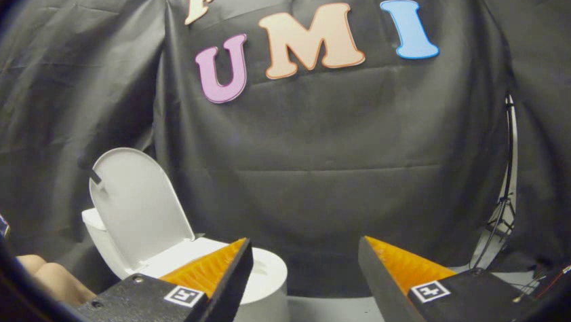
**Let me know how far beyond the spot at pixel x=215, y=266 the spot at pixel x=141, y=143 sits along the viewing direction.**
It's 20.2 in deeper.

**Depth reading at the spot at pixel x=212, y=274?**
I'd estimate 3.7 in.

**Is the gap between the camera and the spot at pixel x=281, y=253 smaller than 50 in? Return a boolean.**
true

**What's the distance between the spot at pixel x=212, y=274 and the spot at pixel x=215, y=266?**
Looks like 0.3 in.

